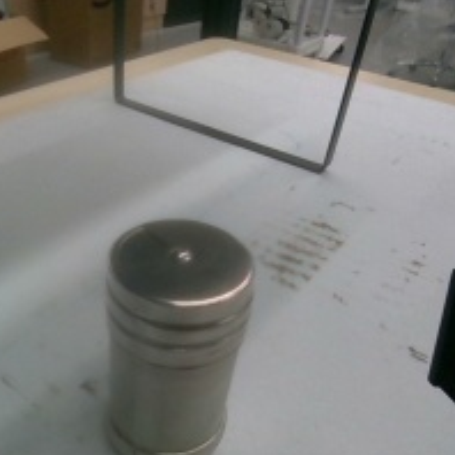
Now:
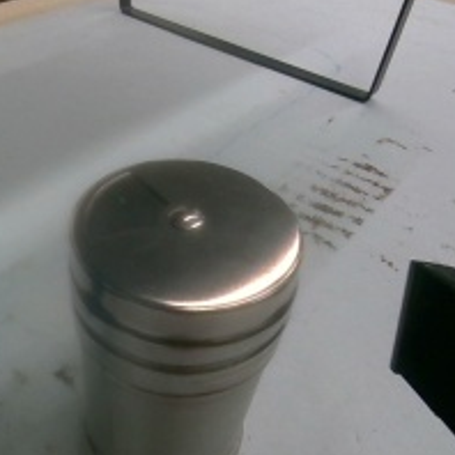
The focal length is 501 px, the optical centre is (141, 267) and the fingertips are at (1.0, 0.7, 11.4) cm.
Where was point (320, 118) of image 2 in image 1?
[284, 186]
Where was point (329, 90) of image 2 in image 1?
[291, 164]
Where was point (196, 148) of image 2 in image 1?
[185, 212]
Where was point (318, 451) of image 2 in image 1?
[285, 436]
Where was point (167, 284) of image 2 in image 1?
[170, 291]
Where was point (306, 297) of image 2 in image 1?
[272, 324]
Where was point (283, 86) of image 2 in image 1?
[253, 161]
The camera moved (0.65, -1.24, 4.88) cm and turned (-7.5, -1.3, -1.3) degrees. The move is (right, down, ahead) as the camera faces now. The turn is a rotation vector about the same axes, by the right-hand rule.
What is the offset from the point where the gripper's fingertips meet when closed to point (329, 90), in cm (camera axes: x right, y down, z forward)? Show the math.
Match in image 1: (291, 164)
Lens distortion: small
Corrected for the turn = (291, 164) rotated by (7.5, 1.3, 1.3) degrees = (312, 96)
Shift in x = 312 - 329 = -17 px
Pixels from centre = 312 - 141 = 171 px
Depth = (focal length * move right - pixels from centre * move ahead) / shift = (501 * 0.65 - 171 * 4.88) / (-17) = (325.65 - 834.48) / (-17) = -508.83 / (-17) = 29.9 cm
Right of the camera = (x - centre x) * depth / focal length = (329 - 141) * 29.9 / 501 = 11.2 cm
Down from the camera = (y - centre y) * depth / focal length = (90 - 267) * 29.9 / 501 = -10.6 cm
Offset = (right, down, depth) - fingertips = (11.2, -10.6, 29.9) - (1.0, 0.7, 11.4) = (10.2, -11.3, 18.5) cm
Between the fingers? no
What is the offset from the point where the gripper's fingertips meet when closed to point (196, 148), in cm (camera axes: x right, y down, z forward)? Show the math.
Match in image 1: (185, 212)
Lens distortion: small
Corrected for the turn = (185, 212) rotated by (7.5, 1.3, 1.3) degrees = (200, 145)
Shift in x = 200 - 196 = 4 px, too small to triangulate
Depth: about 24.9 cm
Right of the camera = (x - centre x) * depth / focal length = (196 - 141) * 24.9 / 501 = 2.7 cm
Down from the camera = (y - centre y) * depth / focal length = (148 - 267) * 24.9 / 501 = -5.9 cm
Offset = (right, down, depth) - fingertips = (2.7, -5.9, 24.9) - (1.0, 0.7, 11.4) = (1.7, -6.6, 13.5) cm
Between the fingers? no
